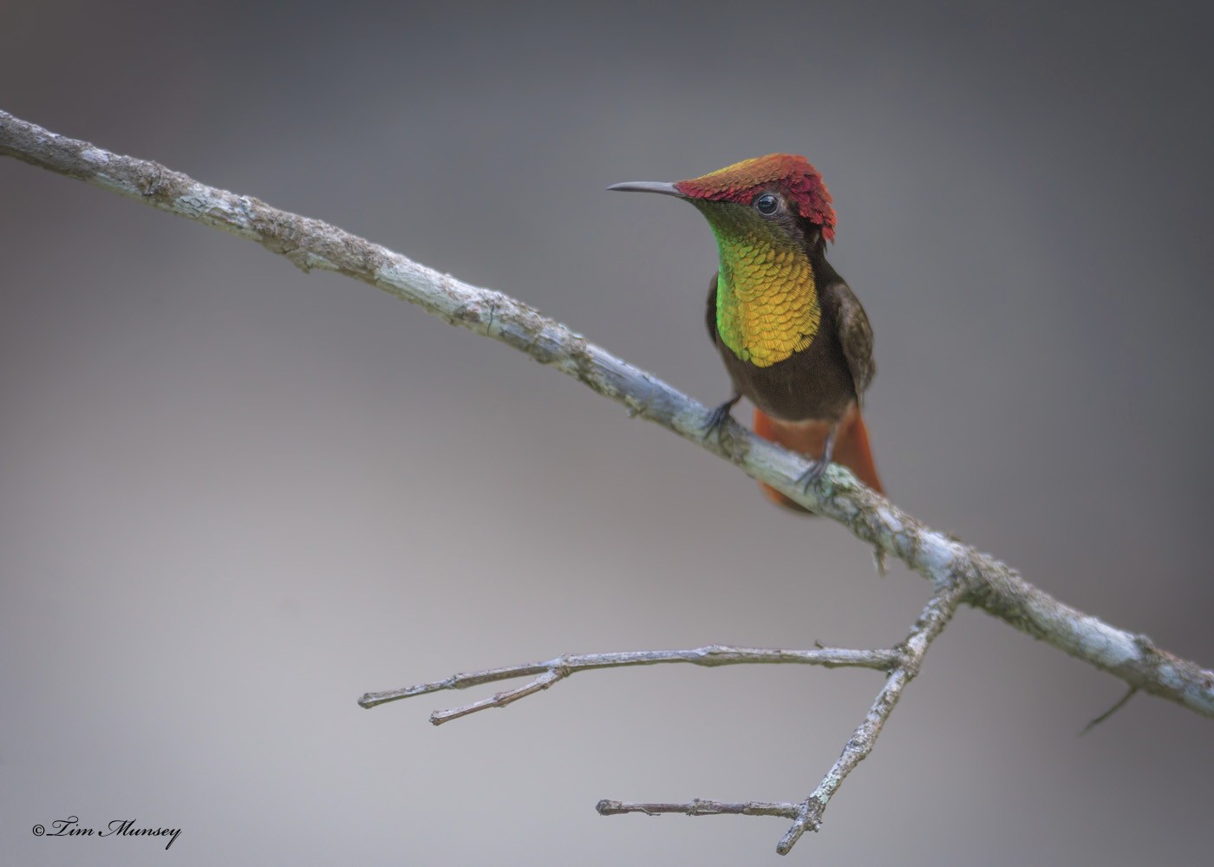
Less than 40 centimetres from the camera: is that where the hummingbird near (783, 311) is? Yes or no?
yes
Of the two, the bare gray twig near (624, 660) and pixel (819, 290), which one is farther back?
pixel (819, 290)
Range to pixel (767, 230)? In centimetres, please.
22.8 centimetres
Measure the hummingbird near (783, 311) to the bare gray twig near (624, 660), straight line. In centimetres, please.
7.0 centimetres
